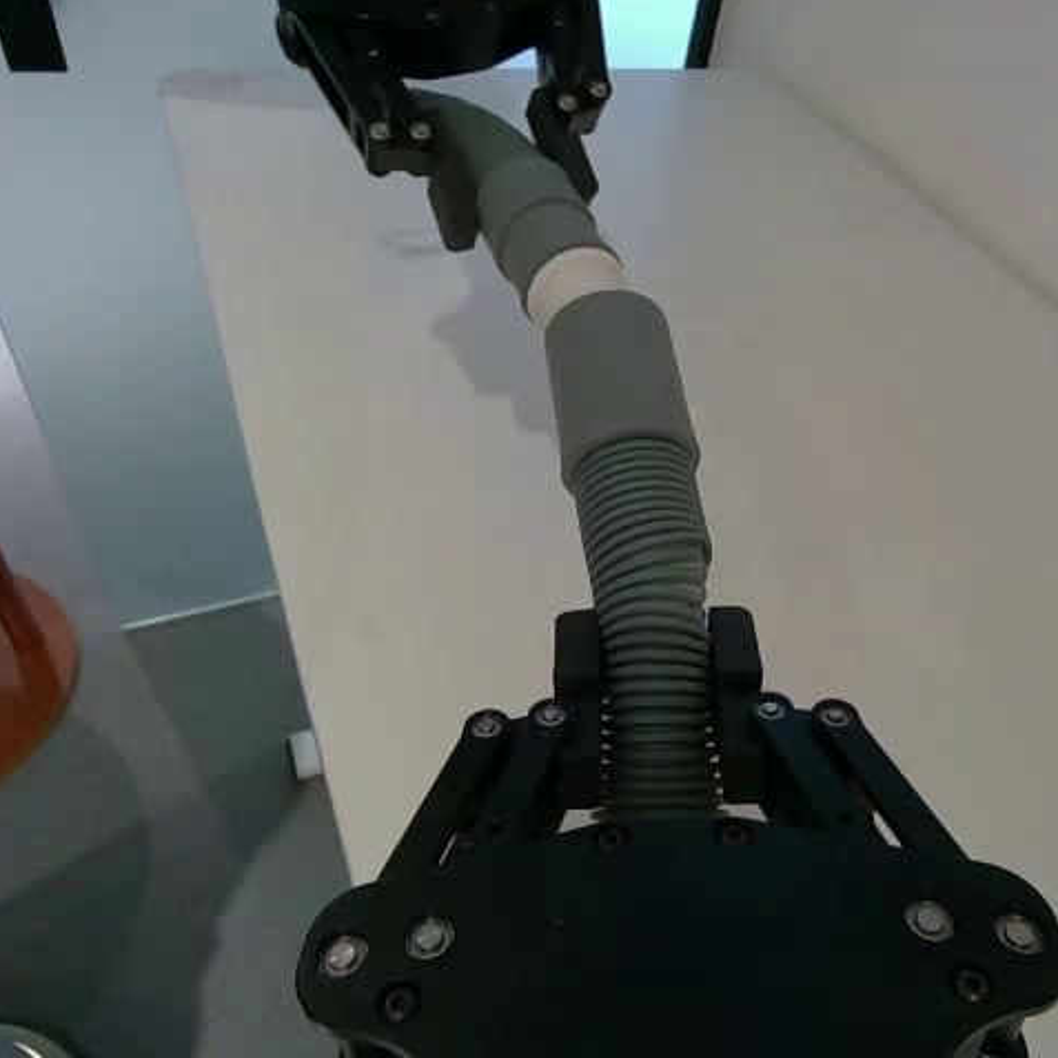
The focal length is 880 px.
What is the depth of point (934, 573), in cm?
35.9
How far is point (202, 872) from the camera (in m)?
1.131
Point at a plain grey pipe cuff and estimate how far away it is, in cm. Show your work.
Position in the image: (613, 371)
Opposite edges: (552, 396), (677, 373)
Size in pixels = sqrt((677 - 552)**2 + (396 - 373)**2) = 127 px
Actual size ~ 2.7 cm
Depth = focal length * actual size / size in pixels = 880 * 2.7 / 127 = 18.7 cm
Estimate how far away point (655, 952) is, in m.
0.105
